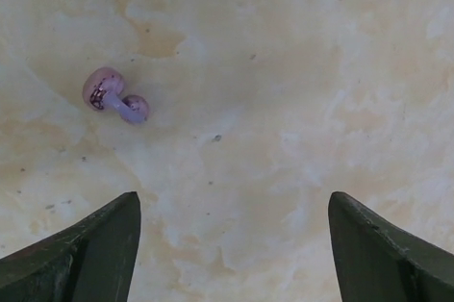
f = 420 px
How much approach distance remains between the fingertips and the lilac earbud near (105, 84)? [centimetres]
4.2 cm
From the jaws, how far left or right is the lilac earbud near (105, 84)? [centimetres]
Left 5.0 cm
